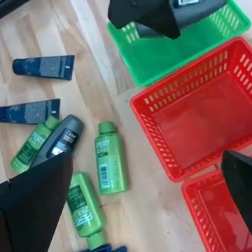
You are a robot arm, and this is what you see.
The estimated depth of pixel (212, 104) from the camera is 12.0 inches.
Between the red basket seen at (216, 112) and pixel (29, 109), the nearer to the camera turns out to be the red basket seen at (216, 112).
Checking pixel (33, 179) against the grey stick seen at (61, 136), the farther from the camera turns out to be the grey stick seen at (61, 136).
